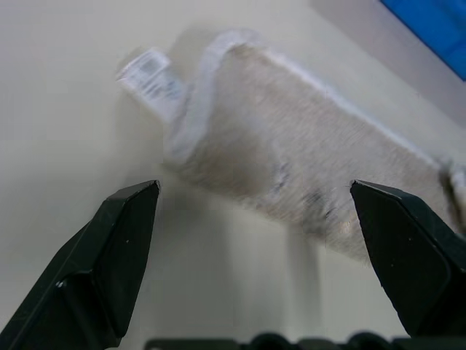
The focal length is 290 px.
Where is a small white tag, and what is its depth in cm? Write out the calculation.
Pixel: (149, 71)
Endpoints: (131, 59), (178, 103)
Span in pixels = √((178 − 131)² + (103 − 59)²) = 64 px
Actual span ≈ 3.0 cm
Distance from the camera = focal length × actual span ÷ span in pixels = 290 × 3.0 ÷ 64 = 13.6 cm
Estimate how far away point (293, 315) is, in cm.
12.2
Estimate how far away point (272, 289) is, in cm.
12.2
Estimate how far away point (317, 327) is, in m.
0.125
